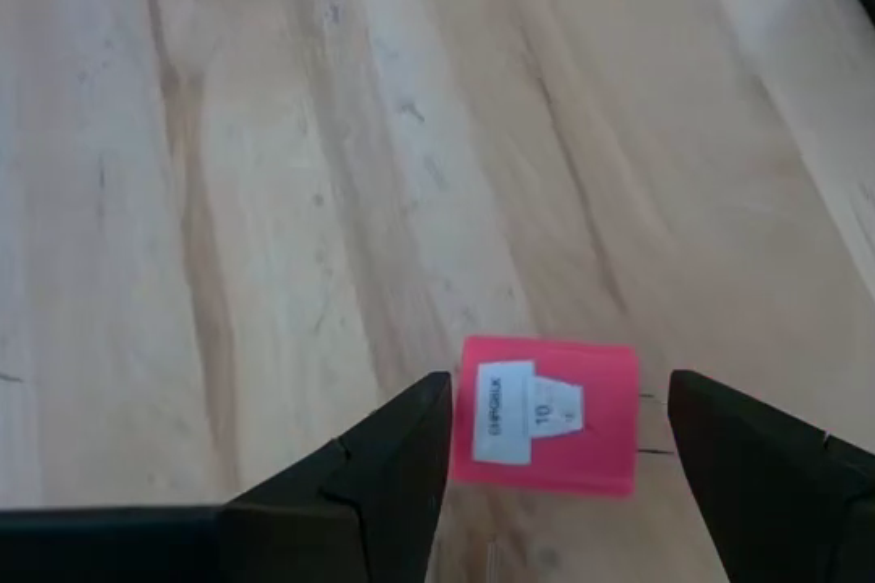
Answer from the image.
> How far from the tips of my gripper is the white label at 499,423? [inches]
Around 0.6in, I'd say.
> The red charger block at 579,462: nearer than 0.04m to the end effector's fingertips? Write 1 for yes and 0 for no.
1
